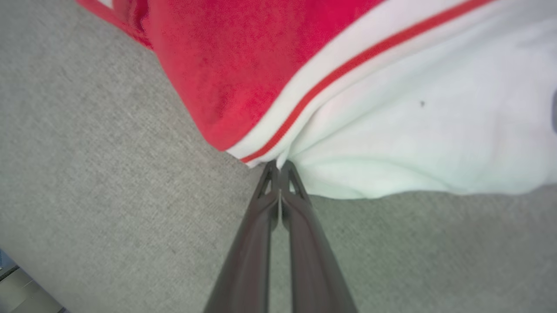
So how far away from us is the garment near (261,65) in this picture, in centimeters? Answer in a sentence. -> Looking through the camera, the garment near (261,65) is about 8.4 centimeters away.
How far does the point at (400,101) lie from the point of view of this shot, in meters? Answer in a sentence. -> The point at (400,101) is at a depth of 0.085 meters.
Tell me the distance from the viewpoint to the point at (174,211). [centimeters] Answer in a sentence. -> The point at (174,211) sits 10.5 centimeters from the camera.
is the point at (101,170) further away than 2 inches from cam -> Yes.
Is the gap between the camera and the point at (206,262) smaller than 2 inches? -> No.
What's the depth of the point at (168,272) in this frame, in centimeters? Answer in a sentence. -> In this image, the depth of the point at (168,272) is roughly 11.9 centimeters.
